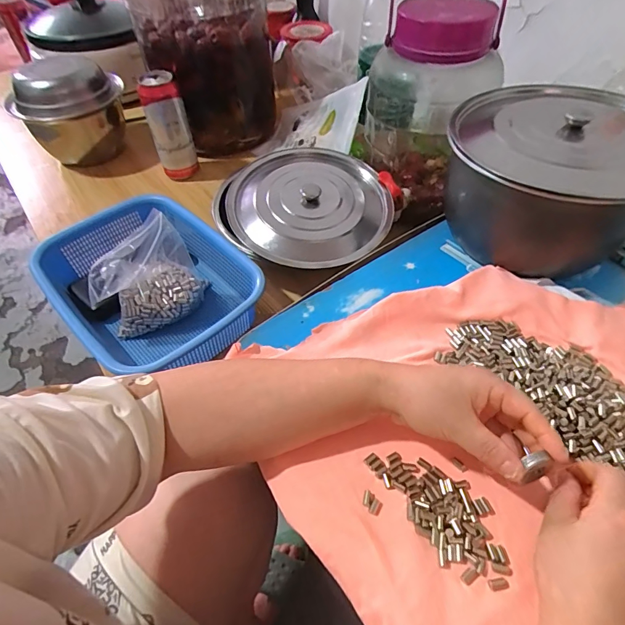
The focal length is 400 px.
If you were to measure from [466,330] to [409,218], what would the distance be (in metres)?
0.271

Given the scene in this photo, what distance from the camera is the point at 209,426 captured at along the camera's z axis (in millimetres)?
312

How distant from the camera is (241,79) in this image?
0.646 meters

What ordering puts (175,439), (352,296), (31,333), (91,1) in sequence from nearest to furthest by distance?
(175,439) → (352,296) → (91,1) → (31,333)

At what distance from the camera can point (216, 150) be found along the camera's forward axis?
0.781 meters

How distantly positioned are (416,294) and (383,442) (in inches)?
6.40

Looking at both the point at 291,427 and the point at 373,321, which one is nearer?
the point at 291,427

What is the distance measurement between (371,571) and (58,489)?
214 millimetres

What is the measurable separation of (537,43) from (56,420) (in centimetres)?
73.5

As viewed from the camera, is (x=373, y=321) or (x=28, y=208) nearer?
(x=373, y=321)

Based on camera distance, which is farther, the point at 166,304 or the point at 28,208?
the point at 28,208

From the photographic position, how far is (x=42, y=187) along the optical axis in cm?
70.8

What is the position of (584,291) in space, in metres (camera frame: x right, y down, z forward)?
(0.308, -0.023, 0.457)

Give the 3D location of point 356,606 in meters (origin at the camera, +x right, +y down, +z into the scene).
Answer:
(0.031, 0.205, 0.282)

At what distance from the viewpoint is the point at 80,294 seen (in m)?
0.544

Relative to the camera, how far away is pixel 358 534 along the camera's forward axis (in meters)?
0.301

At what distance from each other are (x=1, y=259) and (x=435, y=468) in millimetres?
1435

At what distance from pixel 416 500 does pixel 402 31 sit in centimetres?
52.2

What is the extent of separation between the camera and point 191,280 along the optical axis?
1.675ft

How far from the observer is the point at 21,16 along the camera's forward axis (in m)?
0.895

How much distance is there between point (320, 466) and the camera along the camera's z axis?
1.102ft

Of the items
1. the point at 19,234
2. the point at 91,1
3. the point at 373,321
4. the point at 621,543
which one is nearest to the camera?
the point at 621,543

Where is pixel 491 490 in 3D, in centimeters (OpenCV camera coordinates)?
(14.1, 14.1, 31.9)
